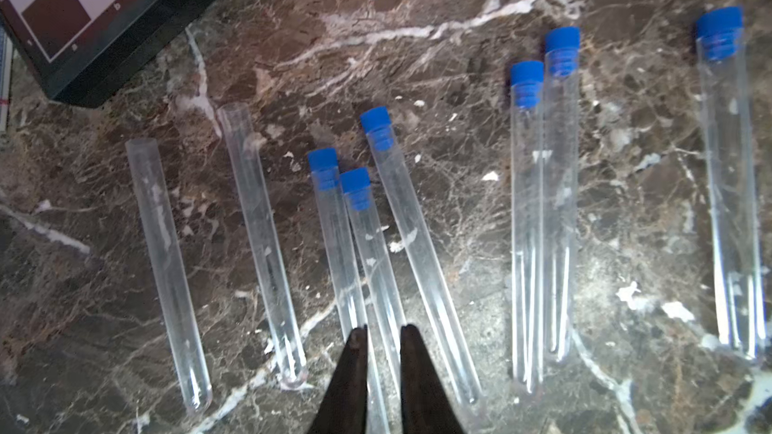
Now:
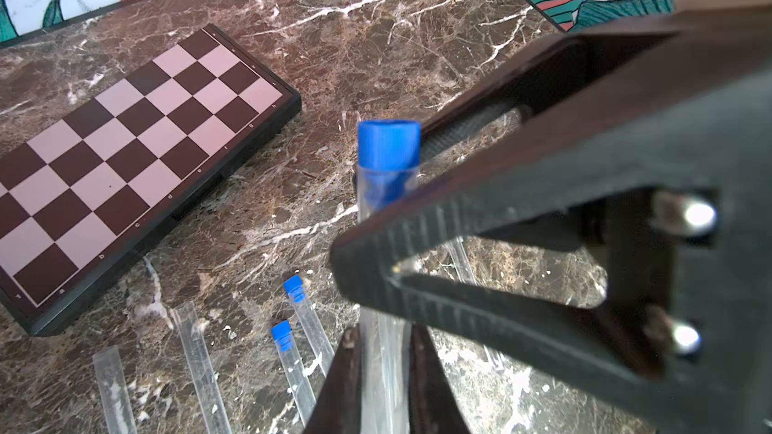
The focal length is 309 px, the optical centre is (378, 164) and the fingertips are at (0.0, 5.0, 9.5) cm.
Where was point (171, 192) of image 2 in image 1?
out of view
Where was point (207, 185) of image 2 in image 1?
out of view
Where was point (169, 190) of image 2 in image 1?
out of view
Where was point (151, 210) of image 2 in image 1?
out of view
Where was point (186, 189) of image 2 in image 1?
out of view
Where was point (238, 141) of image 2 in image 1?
out of view
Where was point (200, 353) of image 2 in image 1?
[253, 178]
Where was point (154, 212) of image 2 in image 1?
out of view
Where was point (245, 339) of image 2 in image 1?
[311, 177]
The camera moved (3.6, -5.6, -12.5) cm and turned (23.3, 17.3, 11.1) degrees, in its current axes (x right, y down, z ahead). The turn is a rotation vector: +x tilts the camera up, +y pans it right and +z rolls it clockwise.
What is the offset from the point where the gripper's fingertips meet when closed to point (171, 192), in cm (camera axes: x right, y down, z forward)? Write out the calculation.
Same point in image 1: out of view, so can't triangulate
Estimated depth: about 28.0 cm
Right of the camera = (x - centre x) * depth / focal length = (171 - 378) * 28.0 / 309 = -18.8 cm
Down from the camera = (y - centre y) * depth / focal length = (192 - 164) * 28.0 / 309 = 2.5 cm
Offset = (right, down, depth) - fingertips = (-18.8, 2.5, 28.0) - (0.0, 5.0, 9.5) = (-18.8, -2.5, 18.5) cm
If I closed now, would that point be between the fingertips? no
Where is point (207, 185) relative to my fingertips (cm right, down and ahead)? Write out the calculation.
Same point in image 1: out of view, so can't triangulate
Estimated depth: about 30.1 cm
Right of the camera = (x - centre x) * depth / focal length = (207 - 378) * 30.1 / 309 = -16.7 cm
Down from the camera = (y - centre y) * depth / focal length = (185 - 164) * 30.1 / 309 = 2.0 cm
Offset = (right, down, depth) - fingertips = (-16.7, 2.0, 30.1) - (0.0, 5.0, 9.5) = (-16.7, -3.0, 20.6) cm
If I closed now, would that point be between the fingertips? no
